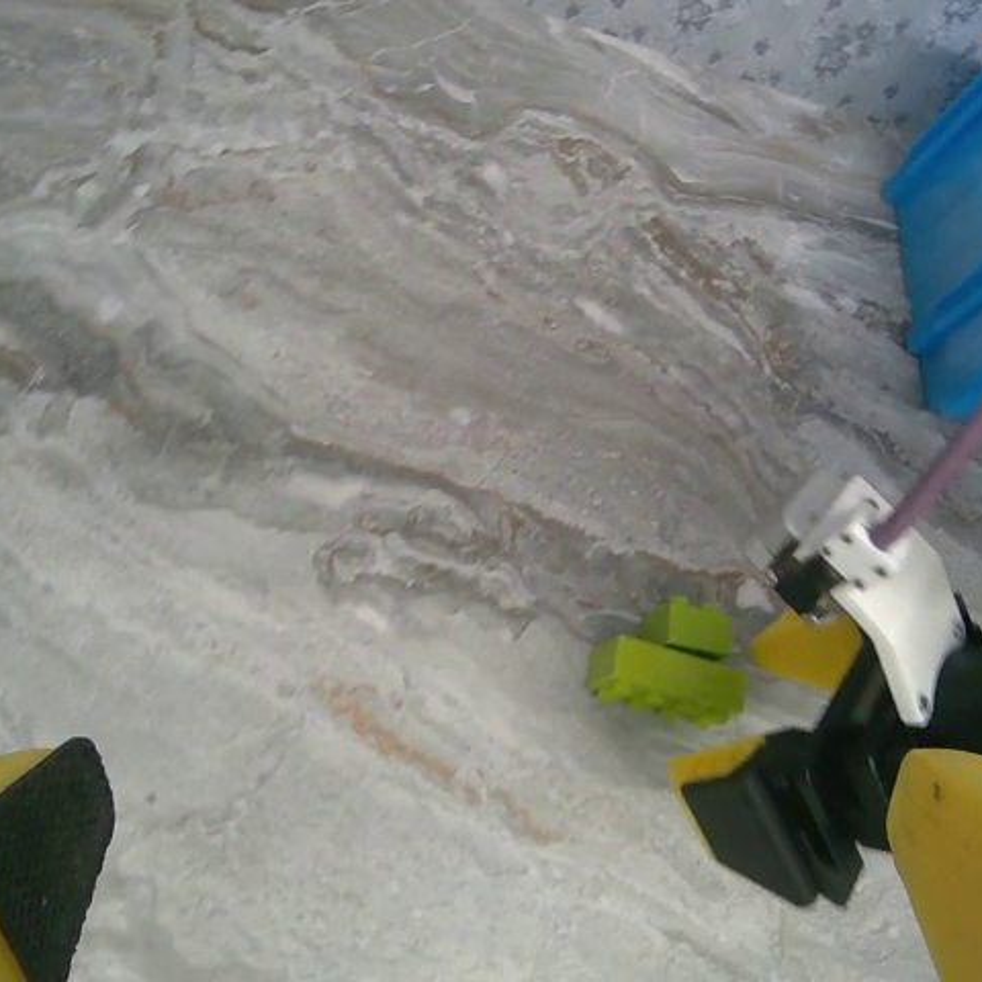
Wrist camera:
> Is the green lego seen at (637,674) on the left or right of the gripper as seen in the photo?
Right.
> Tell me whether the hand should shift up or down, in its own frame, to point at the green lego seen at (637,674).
To aim directly at the green lego seen at (637,674), the end effector must shift, in its own frame, down.
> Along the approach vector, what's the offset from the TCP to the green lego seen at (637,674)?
The green lego seen at (637,674) is 21.6 cm ahead.
